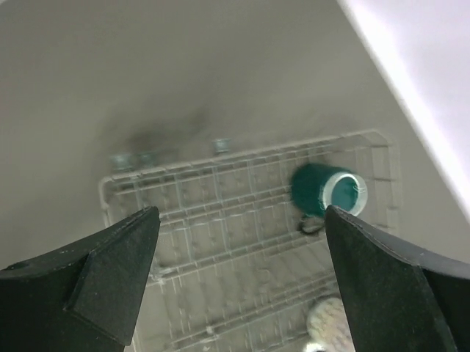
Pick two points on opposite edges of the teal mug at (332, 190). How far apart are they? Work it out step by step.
Real size ≈ 11.6 cm
Opposite edges: (291, 190), (366, 190)
Apparent size = 366 - 291 = 75 px
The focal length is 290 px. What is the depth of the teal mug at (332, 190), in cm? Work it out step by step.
Distance from the camera = focal length × real size / apparent size = 290 × 11.6 / 75 = 44.9 cm
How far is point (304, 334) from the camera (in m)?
0.527
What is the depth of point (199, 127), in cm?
43.8
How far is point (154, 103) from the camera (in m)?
0.415
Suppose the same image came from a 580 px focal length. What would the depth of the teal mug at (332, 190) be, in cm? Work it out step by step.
Distance from the camera = focal length × real size / apparent size = 580 × 11.6 / 75 = 89.7 cm
